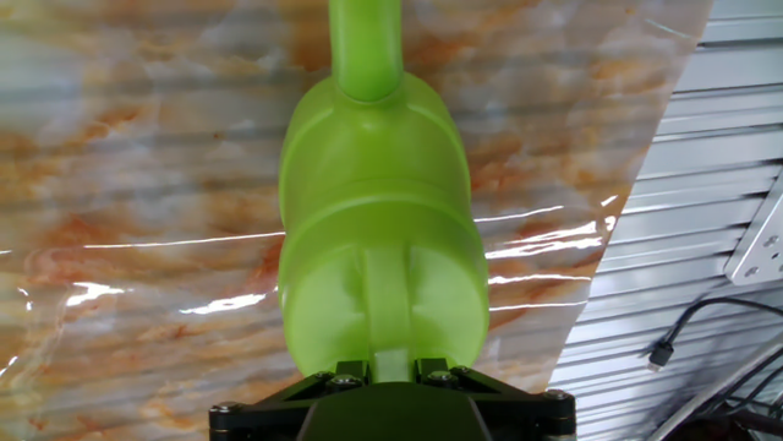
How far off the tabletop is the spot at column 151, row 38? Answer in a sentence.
It's 0.0 cm up.

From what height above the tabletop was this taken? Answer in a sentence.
It's 33.8 cm up.

